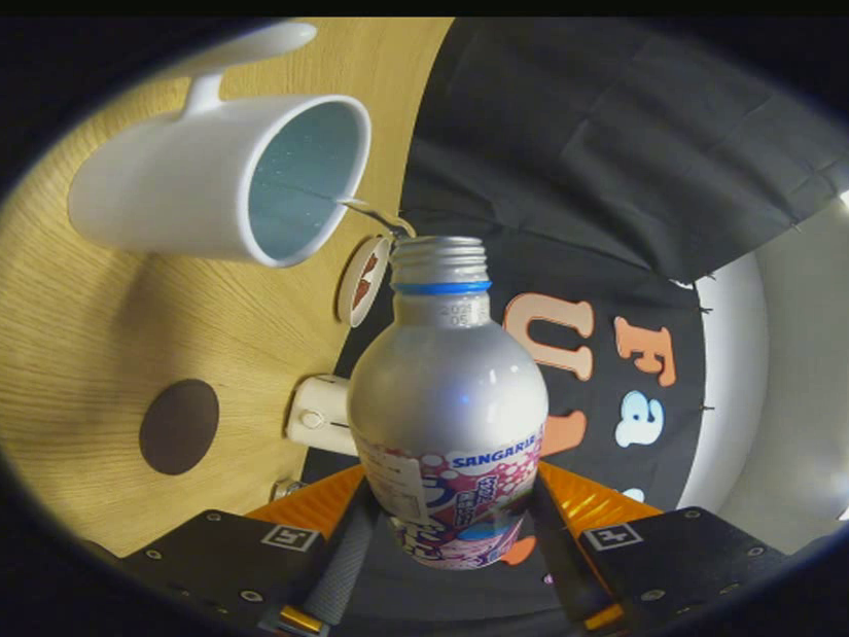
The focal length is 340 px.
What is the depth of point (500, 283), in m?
0.988
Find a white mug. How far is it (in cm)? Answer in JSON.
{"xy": [217, 181], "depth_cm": 6.7}
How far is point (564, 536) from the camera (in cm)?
8.2
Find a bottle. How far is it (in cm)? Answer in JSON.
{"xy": [447, 385], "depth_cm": 8.8}
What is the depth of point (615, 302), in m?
1.044
